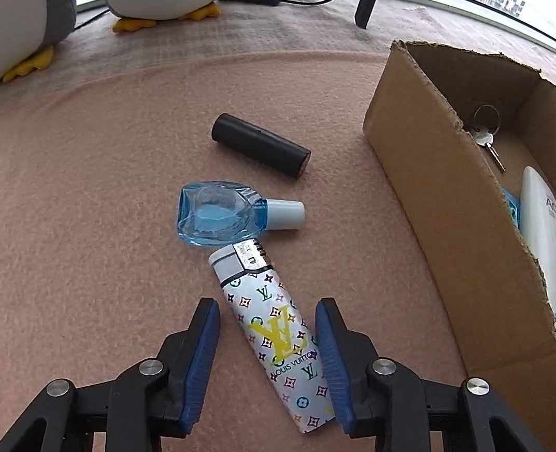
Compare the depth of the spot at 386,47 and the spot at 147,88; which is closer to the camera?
The spot at 147,88
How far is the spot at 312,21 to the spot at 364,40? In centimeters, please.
Approx. 5.4 cm
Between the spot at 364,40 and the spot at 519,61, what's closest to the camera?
The spot at 364,40
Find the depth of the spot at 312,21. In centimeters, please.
Approx. 26.2 cm
